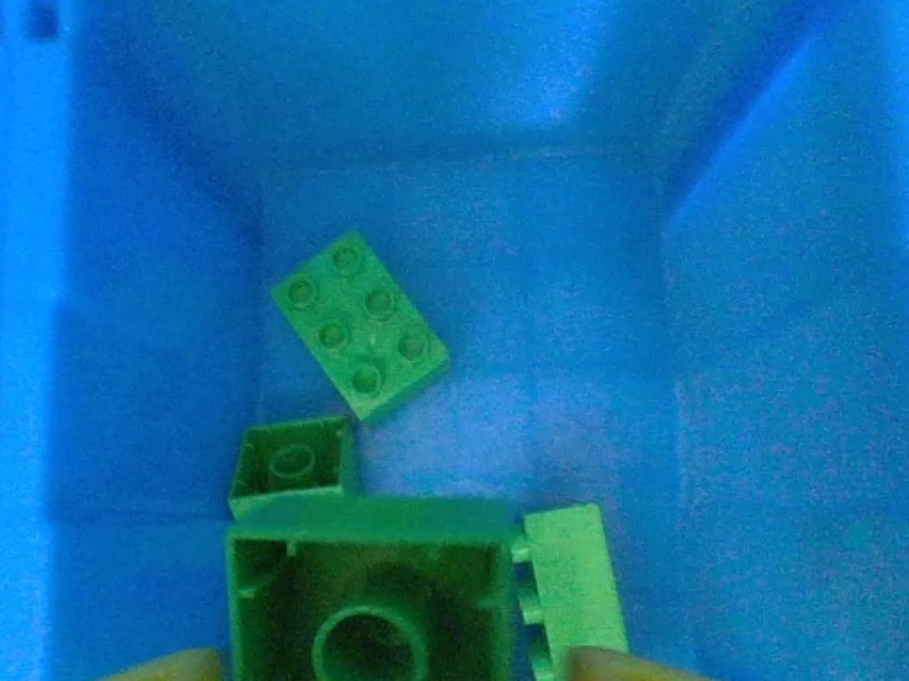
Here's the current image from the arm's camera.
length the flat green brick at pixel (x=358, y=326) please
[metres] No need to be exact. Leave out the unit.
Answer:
0.05
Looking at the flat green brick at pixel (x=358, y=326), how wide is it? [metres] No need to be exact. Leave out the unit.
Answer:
0.03
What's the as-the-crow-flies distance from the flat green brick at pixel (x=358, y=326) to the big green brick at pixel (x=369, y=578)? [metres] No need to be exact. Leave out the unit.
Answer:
0.11
